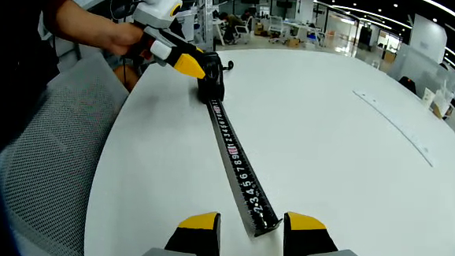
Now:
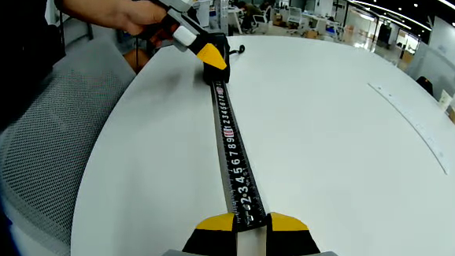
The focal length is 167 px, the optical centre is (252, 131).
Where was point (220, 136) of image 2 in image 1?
[225, 154]
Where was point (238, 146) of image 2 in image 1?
[244, 162]
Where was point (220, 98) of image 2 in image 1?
[219, 116]
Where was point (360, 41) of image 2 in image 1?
[341, 45]
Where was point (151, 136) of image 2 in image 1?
[156, 155]
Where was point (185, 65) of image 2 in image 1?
[178, 82]
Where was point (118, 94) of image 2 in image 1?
[112, 112]
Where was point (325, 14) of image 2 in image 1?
[306, 21]
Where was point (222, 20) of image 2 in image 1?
[207, 34]
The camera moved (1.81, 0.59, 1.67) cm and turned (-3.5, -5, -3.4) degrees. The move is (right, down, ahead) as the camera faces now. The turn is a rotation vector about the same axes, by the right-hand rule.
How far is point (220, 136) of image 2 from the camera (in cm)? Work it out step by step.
Match in image 1: (225, 154)
Lens distortion: small
Without the rotation = (225, 154) rotated by (3.5, 5, 3.4) degrees = (239, 142)
Disparity in x = 239 - 220 = 19 px
Pixels from centre = 239 - 252 = -13 px
Depth = (focal length * move right - pixels from centre * move ahead) / disparity = (167 * 1.81 - (-13) * 1.67) / 19 = (302.27 - (-21.71)) / 19 = 323.98 / 19 = 17.1 cm
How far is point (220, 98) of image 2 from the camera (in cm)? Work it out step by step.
Match in image 1: (219, 116)
Lens distortion: small
Without the rotation = (219, 116) rotated by (3.5, 5, 3.4) degrees = (235, 104)
Disparity in x = 235 - 220 = 15 px
Pixels from centre = 235 - 252 = -17 px
Depth = (focal length * move right - pixels from centre * move ahead) / disparity = (167 * 1.81 - (-17) * 1.67) / 15 = (302.27 - (-28.39)) / 15 = 330.66 / 15 = 22.0 cm
